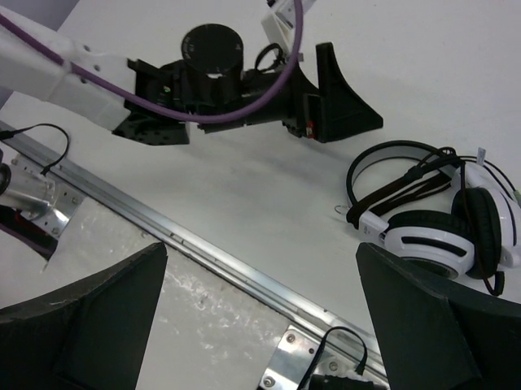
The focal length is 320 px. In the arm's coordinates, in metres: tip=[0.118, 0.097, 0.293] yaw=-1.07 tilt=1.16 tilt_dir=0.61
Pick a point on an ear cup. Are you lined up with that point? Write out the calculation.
Ear cup: pixel (480, 202)
Where the gripper would land if lowered straight down: (317, 279)
Error right in the image ≈ 0.183 m
Error up in the image ≈ 0.070 m
Image right, in the arm's axes = (cos(yaw), sin(yaw)) = (cos(-1.07), sin(-1.07)) = (0.480, -0.877)
Image up, in the arm's axes = (-sin(yaw), cos(yaw)) = (0.877, 0.480)
Move = error right × image right + error up × image up = 0.183 × (0.480, -0.877) + 0.070 × (0.877, 0.480) = (0.149, -0.127) m
Goal = tip + move = (0.118, 0.097) + (0.149, -0.127) = (0.267, -0.030) m
Distance to move = √(0.149² + (-0.127)²) = 0.196 m
Lined up (within 0.02 m)? 0.196 ≥ 0.02, so no
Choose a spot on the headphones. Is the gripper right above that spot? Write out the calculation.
Headphones: pixel (475, 239)
Where the gripper would land if lowered straight down: (317, 279)
Error right in the image ≈ 0.171 m
Error up in the image ≈ 0.032 m
Image right, in the arm's axes = (cos(yaw), sin(yaw)) = (cos(-1.07), sin(-1.07)) = (0.480, -0.877)
Image up, in the arm's axes = (-sin(yaw), cos(yaw)) = (0.877, 0.480)
Move = error right × image right + error up × image up = 0.171 × (0.480, -0.877) + 0.032 × (0.877, 0.480) = (0.110, -0.135) m
Goal = tip + move = (0.118, 0.097) + (0.110, -0.135) = (0.228, -0.038) m
Distance to move = √(0.110² + (-0.135)²) = 0.174 m
Lined up (within 0.02 m)? 0.174 ≥ 0.02, so no
